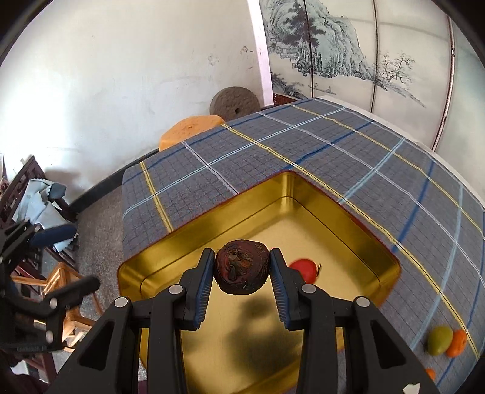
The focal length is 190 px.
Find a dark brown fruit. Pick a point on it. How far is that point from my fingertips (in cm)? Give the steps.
Where the fingertips would meet: pixel (242, 257), depth: about 12.9 cm
Dark brown fruit: pixel (241, 267), depth: about 10.4 cm
Forward = object depth - fingertip depth = 10.4 - 12.9 = -2.5 cm
Right of the fingertips: about -0.1 cm
Down from the fingertips: about -0.1 cm
Distance = sqrt(forward^2 + right^2 + down^2) = sqrt((-2.5)^2 + (-0.1)^2 + (-0.1)^2) = 2.5 cm
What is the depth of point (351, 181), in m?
0.256
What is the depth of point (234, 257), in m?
0.108
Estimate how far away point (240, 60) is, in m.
1.263
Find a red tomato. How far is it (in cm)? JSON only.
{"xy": [309, 270], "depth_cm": 15.7}
